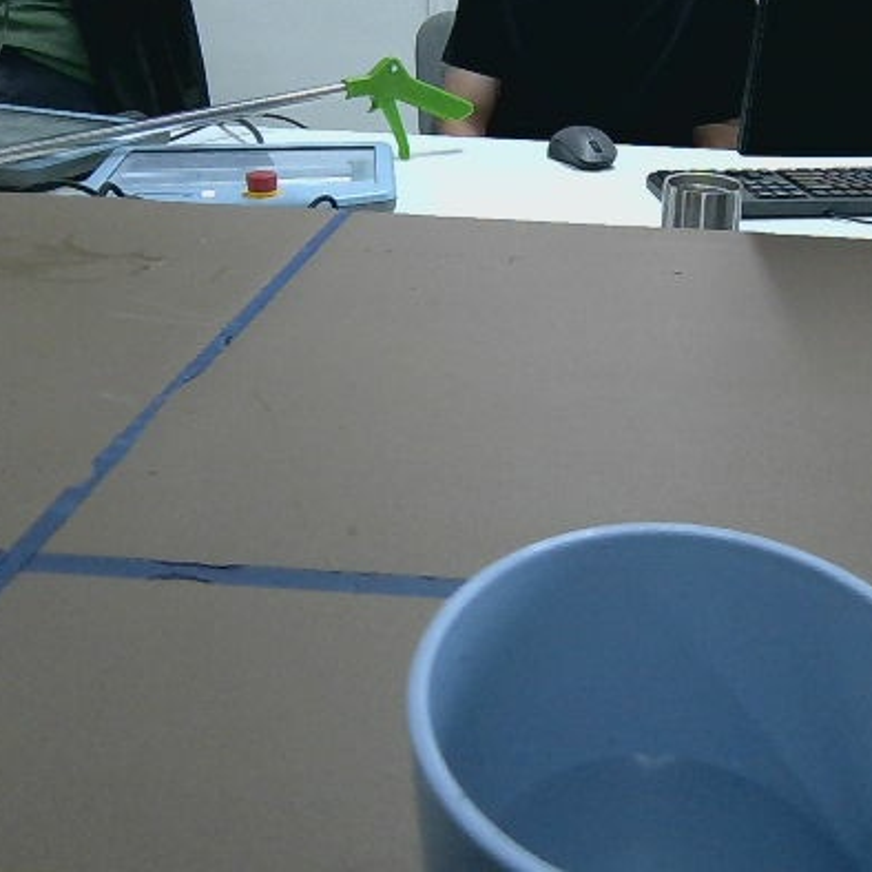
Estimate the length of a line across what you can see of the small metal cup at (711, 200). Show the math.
True size ≈ 5.8 cm
Edges: (660, 199), (741, 202)
Size in pixels = √((741 - 660)² + (202 - 199)²) = 81 px
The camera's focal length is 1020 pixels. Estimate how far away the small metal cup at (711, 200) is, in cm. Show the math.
Distance = focal length × true size / size in pixels = 1020 × 5.8 / 81 = 73.0 cm
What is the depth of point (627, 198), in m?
1.136
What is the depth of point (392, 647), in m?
0.303
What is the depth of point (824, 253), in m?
0.668
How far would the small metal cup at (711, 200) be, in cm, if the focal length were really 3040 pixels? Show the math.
Distance = focal length × true size / size in pixels = 3040 × 5.8 / 81 = 217.7 cm
